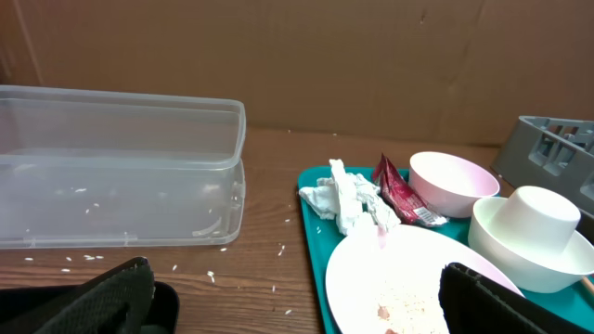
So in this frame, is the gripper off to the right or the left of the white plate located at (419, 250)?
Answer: left
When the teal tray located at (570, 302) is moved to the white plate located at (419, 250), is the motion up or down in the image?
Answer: up
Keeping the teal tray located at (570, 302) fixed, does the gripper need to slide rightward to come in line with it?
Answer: yes
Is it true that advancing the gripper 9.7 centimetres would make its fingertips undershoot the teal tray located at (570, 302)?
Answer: yes
